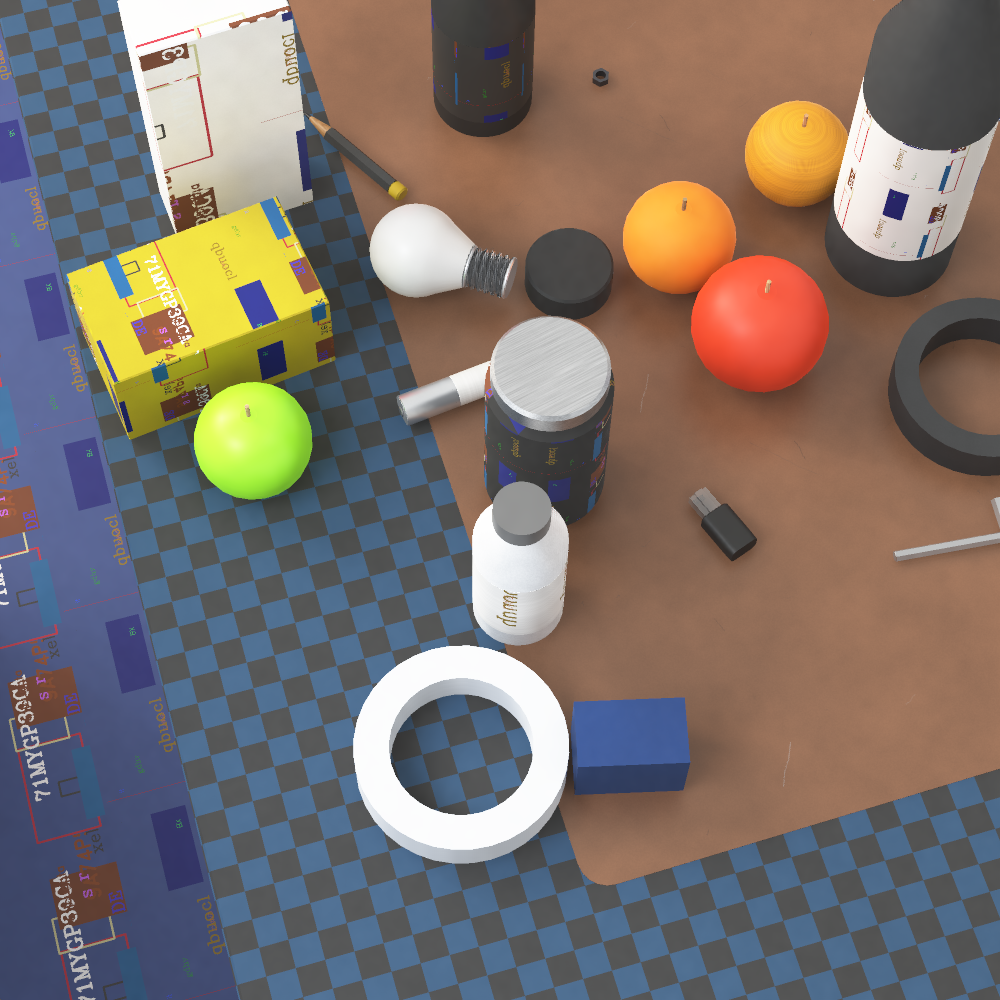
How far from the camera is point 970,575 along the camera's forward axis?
1.27m

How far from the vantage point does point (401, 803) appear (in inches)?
46.60

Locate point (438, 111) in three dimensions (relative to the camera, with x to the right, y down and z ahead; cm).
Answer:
(-3.8, -23.8, 140.1)

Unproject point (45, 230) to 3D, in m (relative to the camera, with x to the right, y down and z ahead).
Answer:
(-0.441, -0.261, 2.216)

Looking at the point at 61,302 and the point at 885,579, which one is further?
the point at 61,302

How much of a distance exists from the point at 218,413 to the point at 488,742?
0.23 meters

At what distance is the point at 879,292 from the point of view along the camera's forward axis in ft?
4.42

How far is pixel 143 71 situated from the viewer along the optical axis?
3.964ft

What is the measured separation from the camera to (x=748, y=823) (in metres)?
1.21

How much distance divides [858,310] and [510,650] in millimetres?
298

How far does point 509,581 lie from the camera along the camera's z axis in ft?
3.85

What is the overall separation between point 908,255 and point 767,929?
15.54 inches

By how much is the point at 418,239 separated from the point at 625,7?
24.7 cm

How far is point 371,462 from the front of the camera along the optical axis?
129.8 centimetres

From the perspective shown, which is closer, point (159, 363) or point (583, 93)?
point (159, 363)

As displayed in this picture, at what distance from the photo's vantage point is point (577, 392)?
1.17m

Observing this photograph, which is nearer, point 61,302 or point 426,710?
point 426,710
